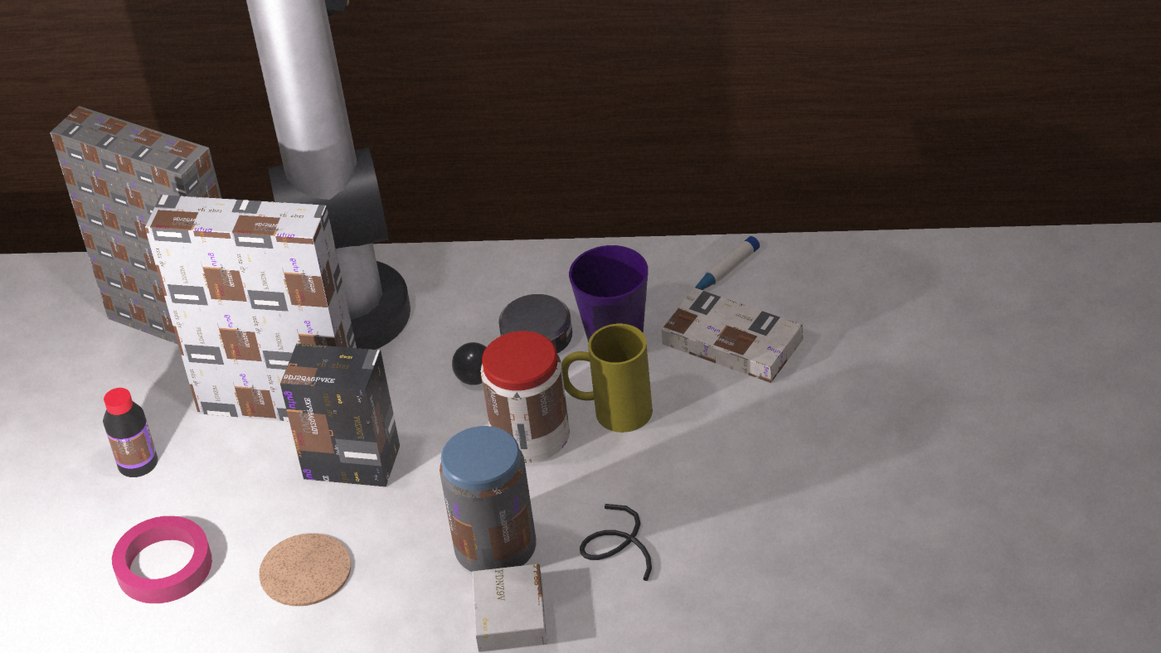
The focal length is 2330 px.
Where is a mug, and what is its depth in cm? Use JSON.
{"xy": [616, 377], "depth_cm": 258.3}
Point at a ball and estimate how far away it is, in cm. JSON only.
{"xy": [468, 363], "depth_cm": 268.5}
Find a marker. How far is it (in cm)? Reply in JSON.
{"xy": [729, 263], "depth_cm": 280.9}
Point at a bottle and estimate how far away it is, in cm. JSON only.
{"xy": [128, 434], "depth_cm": 261.1}
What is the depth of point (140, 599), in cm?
251.9
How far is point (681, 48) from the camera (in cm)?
299.7
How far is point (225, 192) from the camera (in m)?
3.21
